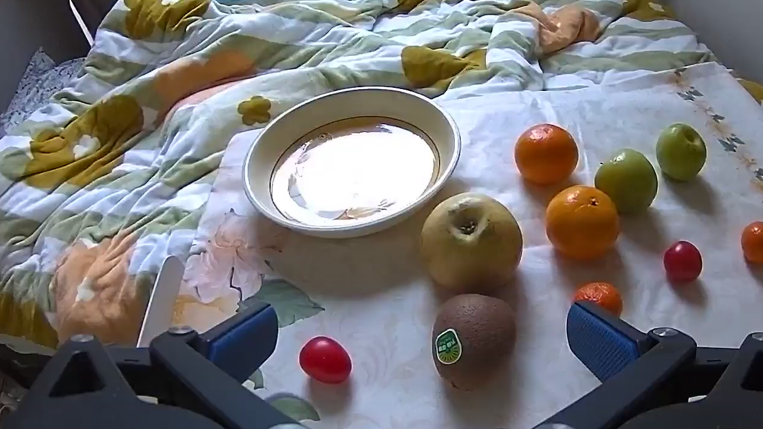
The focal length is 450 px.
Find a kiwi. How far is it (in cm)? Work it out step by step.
Pixel: (473, 335)
Opposite edges: (462, 389), (482, 295)
Apparent size = √((482 − 462)² + (389 − 295)²) = 96 px
Real size ≈ 5.7 cm
Depth = focal length × real size ÷ apparent size = 450 × 5.7 ÷ 96 = 26.7 cm
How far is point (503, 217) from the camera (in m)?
0.29
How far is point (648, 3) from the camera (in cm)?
105.8
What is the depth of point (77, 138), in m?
0.76
